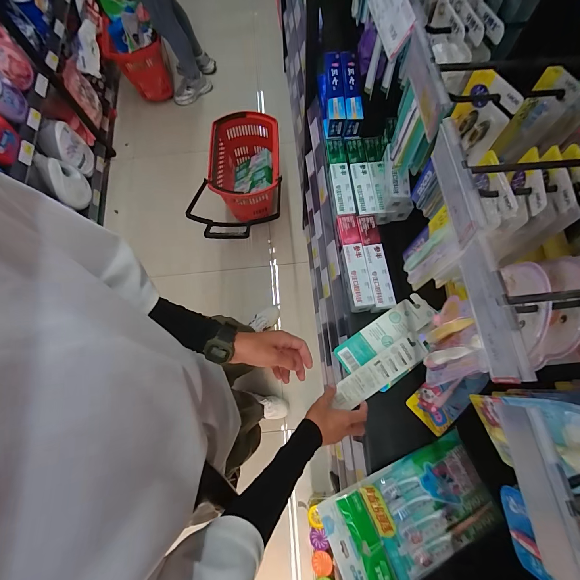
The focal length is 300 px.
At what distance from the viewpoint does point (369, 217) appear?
2.333 feet

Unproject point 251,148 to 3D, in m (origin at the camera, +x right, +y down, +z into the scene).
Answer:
(-0.203, -0.754, 1.597)

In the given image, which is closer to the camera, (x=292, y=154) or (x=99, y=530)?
(x=99, y=530)

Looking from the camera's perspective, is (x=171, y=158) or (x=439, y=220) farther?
(x=171, y=158)

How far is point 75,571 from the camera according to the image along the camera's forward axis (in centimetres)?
19.5

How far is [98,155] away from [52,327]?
186.4 cm

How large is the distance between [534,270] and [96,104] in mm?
2098

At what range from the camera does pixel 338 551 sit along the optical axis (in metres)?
0.519

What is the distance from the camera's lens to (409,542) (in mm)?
526

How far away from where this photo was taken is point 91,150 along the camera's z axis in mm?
1629

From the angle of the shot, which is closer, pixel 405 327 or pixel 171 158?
pixel 405 327

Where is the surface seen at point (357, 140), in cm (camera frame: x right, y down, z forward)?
(17.5, -38.7, 77.9)

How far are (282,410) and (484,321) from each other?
47.49 inches

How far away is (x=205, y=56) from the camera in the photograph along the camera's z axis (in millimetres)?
1848

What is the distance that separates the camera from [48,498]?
0.617 ft

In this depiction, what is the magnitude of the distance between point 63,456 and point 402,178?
0.716 m

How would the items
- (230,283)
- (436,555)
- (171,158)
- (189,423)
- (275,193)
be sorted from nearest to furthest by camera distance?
(189,423) < (436,555) < (275,193) < (230,283) < (171,158)

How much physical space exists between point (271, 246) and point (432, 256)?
1.518 meters

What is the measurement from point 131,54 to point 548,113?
6.533 feet

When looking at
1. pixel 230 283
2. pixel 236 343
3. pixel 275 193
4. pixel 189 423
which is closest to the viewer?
pixel 189 423

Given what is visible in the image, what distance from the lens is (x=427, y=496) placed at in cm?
54.6

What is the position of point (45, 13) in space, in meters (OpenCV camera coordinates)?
(-1.098, -1.241, 1.347)

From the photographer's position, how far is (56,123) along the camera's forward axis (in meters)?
1.390
